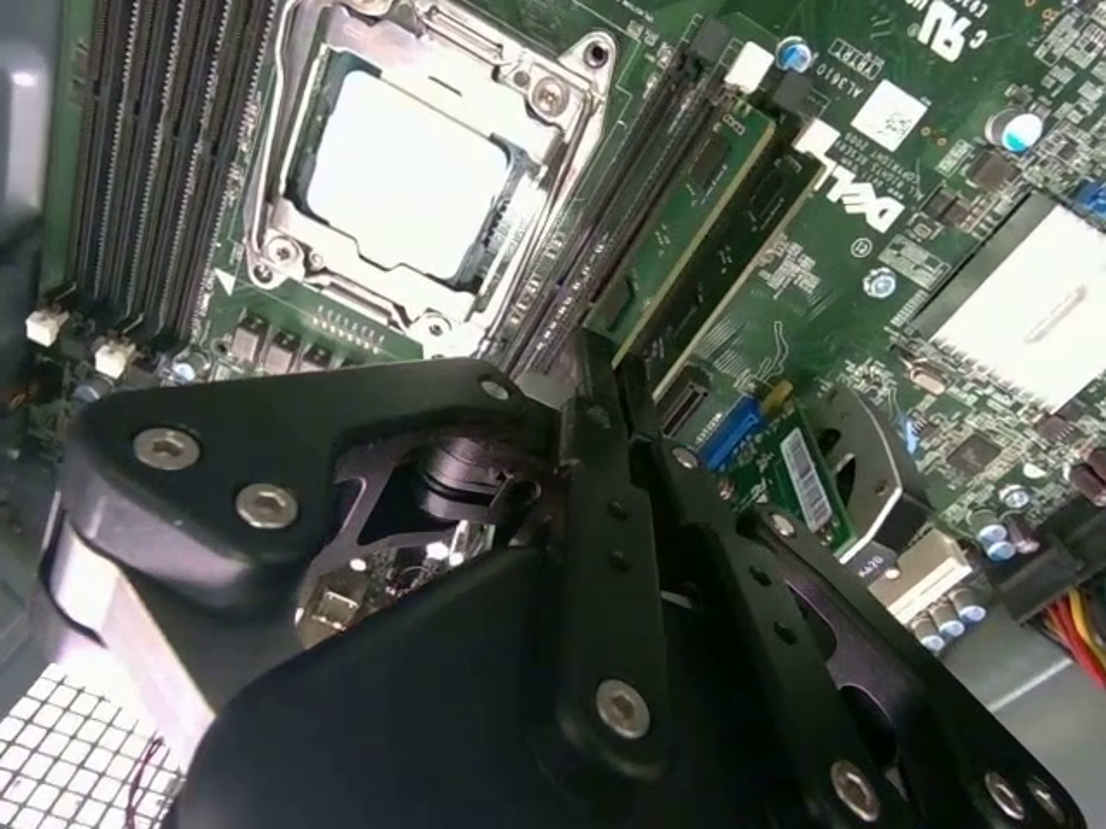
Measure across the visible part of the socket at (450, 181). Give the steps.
Physical size ≈ 8.1 cm
Endpoints: (254, 143), (563, 203)
Apparent size = √((563 - 254)² + (203 - 143)²) = 315 px
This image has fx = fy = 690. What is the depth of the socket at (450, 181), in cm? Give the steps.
Depth = focal length · physical size / apparent size = 690 · 8.1 / 315 = 17.7 cm
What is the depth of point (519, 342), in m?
0.199
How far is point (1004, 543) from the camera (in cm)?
21.2
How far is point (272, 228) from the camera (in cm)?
18.2
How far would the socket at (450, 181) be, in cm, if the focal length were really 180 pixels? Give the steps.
Depth = focal length · physical size / apparent size = 180 · 8.1 / 315 = 4.6 cm
